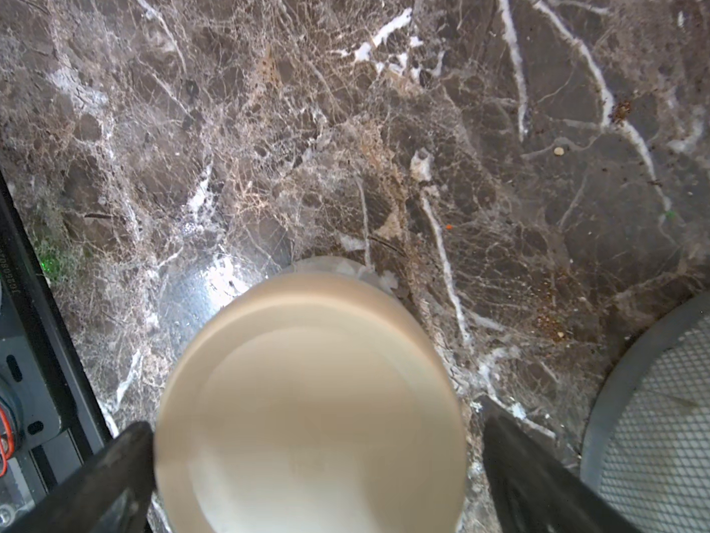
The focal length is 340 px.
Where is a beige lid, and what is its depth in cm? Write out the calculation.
Location: (308, 449)
Opposite edges: (159, 410), (458, 410)
Apparent size = 458 - 159 = 299 px
Actual size ≈ 7.4 cm
Depth = focal length * actual size / apparent size = 340 * 7.4 / 299 = 8.4 cm
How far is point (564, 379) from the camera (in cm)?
18.7
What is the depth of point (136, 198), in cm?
20.2
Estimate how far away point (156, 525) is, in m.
0.21
